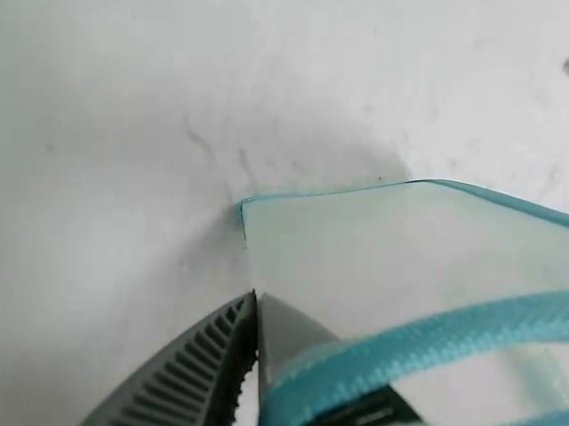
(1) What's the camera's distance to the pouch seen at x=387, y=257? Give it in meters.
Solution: 0.242 m
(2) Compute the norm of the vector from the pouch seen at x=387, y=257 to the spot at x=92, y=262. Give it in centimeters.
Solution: 18.0 cm
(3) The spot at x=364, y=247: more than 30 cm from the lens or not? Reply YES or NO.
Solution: NO
